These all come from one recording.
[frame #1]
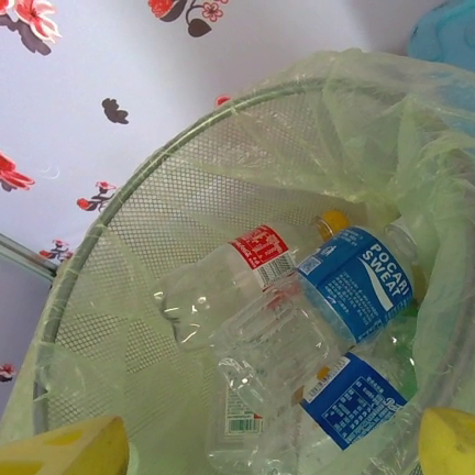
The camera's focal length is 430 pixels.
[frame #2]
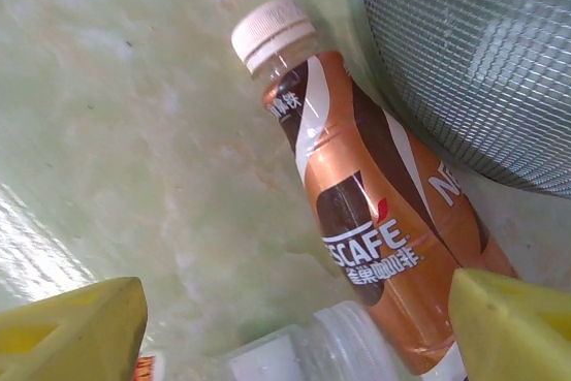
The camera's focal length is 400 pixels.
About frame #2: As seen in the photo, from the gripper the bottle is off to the right.
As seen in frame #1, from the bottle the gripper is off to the left.
